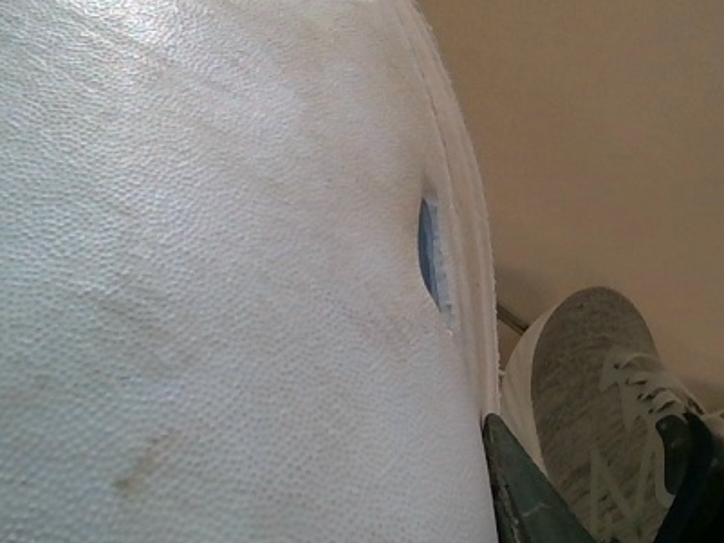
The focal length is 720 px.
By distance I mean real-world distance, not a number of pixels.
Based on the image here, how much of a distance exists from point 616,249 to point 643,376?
0.343ft

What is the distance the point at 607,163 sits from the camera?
0.367m

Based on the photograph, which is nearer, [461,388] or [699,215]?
[461,388]

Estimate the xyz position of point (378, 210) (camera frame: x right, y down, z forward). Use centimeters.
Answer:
(0.2, -0.7, 7.7)

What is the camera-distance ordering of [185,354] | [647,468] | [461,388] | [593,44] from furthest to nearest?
[593,44], [647,468], [461,388], [185,354]

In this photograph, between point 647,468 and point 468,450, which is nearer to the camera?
point 468,450

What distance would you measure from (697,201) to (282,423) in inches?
13.88

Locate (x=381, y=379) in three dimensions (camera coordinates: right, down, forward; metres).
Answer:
(0.002, 0.010, 0.068)

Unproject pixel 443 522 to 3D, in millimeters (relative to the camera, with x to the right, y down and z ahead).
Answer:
(8, 25, 70)

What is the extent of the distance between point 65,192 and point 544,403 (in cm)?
30.7

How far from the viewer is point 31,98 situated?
0.214 feet

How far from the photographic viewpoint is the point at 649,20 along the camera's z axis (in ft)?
1.055

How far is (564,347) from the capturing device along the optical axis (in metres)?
0.360

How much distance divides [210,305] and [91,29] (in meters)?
0.030

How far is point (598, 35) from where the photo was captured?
33.4 centimetres

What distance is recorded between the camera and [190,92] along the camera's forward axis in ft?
0.230

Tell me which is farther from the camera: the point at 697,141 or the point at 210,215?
the point at 697,141

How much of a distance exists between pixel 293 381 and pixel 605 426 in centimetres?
26.4

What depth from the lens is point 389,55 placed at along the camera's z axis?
0.307 ft

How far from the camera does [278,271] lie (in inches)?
2.57

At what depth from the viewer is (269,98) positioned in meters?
0.075

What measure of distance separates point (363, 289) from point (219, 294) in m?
0.015

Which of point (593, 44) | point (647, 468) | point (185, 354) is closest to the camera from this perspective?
point (185, 354)
